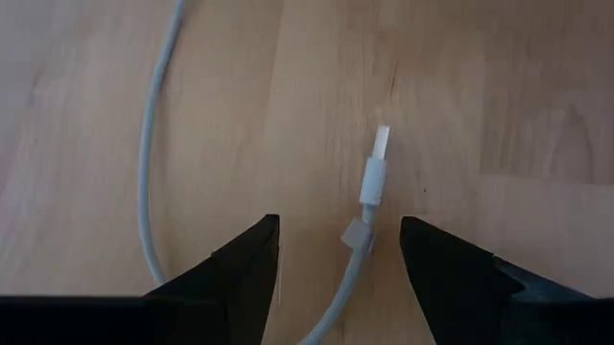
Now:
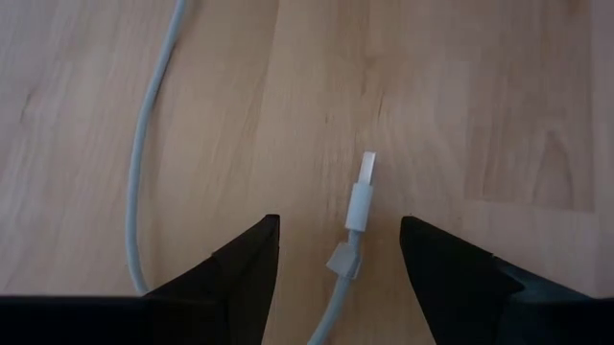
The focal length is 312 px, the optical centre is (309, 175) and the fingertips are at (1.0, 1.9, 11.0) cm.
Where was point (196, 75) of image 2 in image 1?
[203, 59]
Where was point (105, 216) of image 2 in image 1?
[116, 207]
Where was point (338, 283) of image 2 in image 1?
[353, 257]
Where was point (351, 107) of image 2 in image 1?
[364, 83]
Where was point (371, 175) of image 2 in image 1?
[386, 149]
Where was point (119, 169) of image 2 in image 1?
[128, 157]
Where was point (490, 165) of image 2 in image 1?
[507, 138]
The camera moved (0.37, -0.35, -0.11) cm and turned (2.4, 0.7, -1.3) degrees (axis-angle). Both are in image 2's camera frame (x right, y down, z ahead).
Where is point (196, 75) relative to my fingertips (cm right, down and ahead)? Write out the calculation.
Match in image 1: (203, 59)
Lens distortion: small
Corrected for the turn = (203, 59) rotated by (-2.4, -0.7, 1.3) degrees = (203, 71)
Disparity in x = 203 - 196 = 7 px, too small to triangulate
Depth by eye ≈ 14.8 cm
Right of the camera = (x - centre x) · depth / focal length = (196 - 309) · 14.8 / 312 = -5.4 cm
Down from the camera = (y - centre y) · depth / focal length = (75 - 175) · 14.8 / 312 = -4.7 cm
Offset = (right, down, depth) - fingertips = (-5.4, -4.7, 14.8) - (1.0, 1.9, 11.0) = (-6.4, -6.6, 3.8) cm
If I closed now, would that point be between the fingertips? no
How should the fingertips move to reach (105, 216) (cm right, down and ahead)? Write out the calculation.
Match in image 1: (116, 207)
Lens distortion: small
Corrected for the turn = (116, 207) rotated by (-2.4, -0.7, 1.3) degrees = (109, 216)
Disparity in x = 109 - 105 = 4 px, too small to triangulate
Depth by eye ≈ 14.2 cm
Right of the camera = (x - centre x) · depth / focal length = (105 - 309) · 14.2 / 312 = -9.3 cm
Down from the camera = (y - centre y) · depth / focal length = (216 - 175) · 14.2 / 312 = 1.9 cm
Offset = (right, down, depth) - fingertips = (-9.3, 1.9, 14.2) - (1.0, 1.9, 11.0) = (-10.3, 0.0, 3.2) cm
If I closed now, would that point be between the fingertips? no
